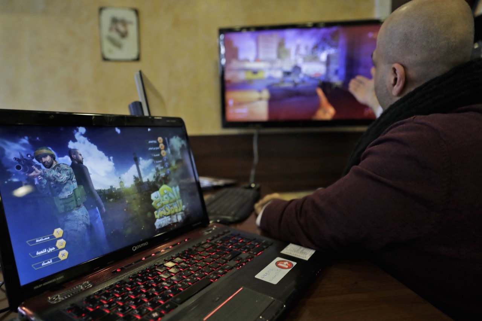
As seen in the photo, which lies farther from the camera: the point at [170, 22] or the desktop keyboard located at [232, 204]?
point at [170, 22]
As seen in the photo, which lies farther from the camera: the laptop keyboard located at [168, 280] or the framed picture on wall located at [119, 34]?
framed picture on wall
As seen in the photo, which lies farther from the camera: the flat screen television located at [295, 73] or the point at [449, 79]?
flat screen television located at [295, 73]
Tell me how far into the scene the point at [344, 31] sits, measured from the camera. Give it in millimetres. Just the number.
1755
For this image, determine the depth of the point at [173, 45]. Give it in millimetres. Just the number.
1922
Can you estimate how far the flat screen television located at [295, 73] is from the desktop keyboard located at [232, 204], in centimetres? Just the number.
111.7
